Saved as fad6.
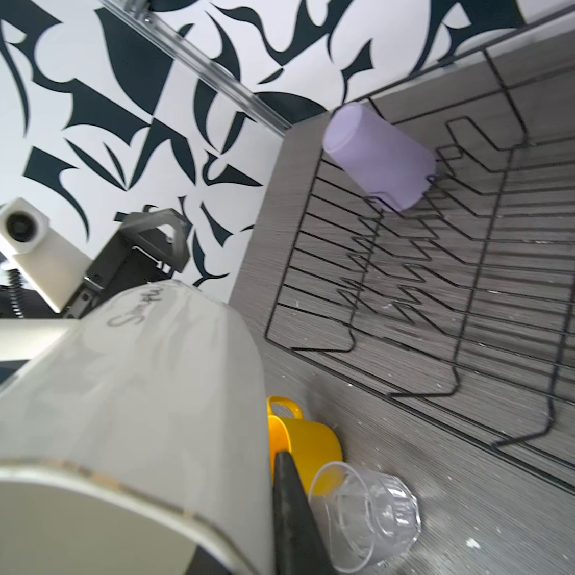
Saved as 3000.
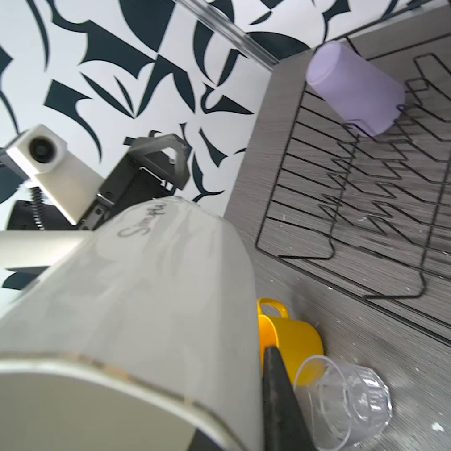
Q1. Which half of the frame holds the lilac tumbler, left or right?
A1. right

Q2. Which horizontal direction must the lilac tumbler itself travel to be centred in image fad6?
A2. left

